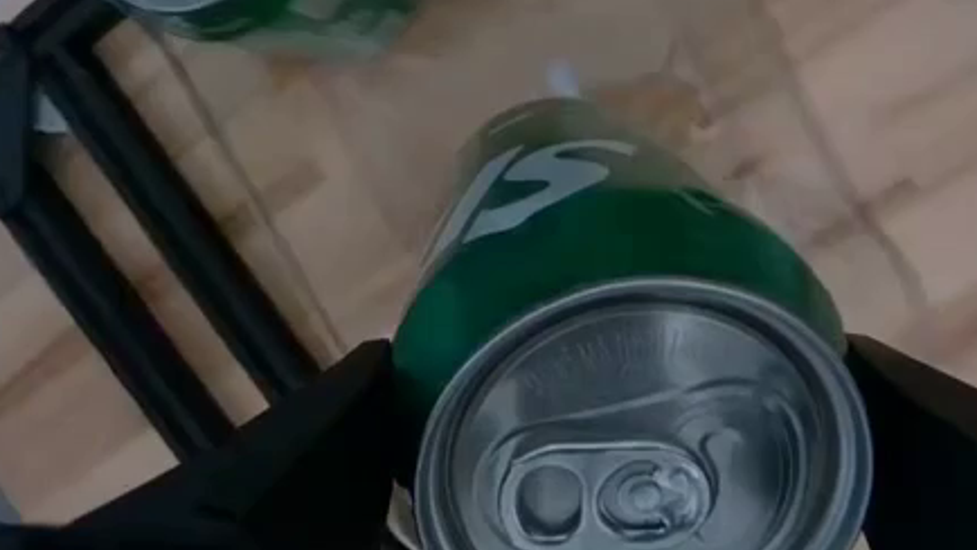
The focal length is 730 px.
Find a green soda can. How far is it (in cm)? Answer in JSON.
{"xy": [631, 400], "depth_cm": 8.4}
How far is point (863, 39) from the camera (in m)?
0.283
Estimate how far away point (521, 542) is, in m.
0.087
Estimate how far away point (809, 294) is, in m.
0.088
